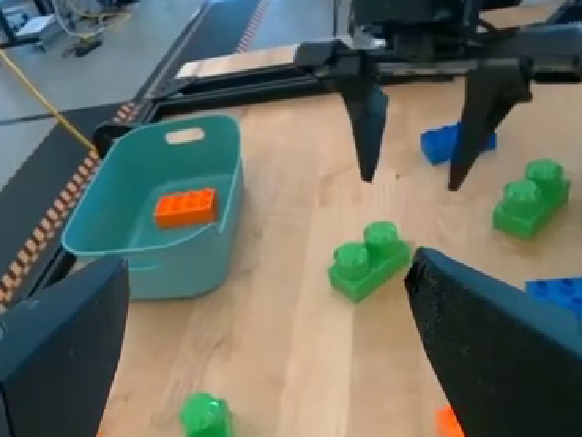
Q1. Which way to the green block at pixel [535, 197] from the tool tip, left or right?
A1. right

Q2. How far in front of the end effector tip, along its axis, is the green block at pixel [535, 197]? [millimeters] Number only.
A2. 278

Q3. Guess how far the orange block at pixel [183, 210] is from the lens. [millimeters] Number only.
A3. 543

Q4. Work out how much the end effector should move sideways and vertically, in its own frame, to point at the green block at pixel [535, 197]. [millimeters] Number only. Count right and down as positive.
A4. 235, 83

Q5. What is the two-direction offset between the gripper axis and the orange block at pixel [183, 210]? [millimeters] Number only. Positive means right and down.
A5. -52, 146

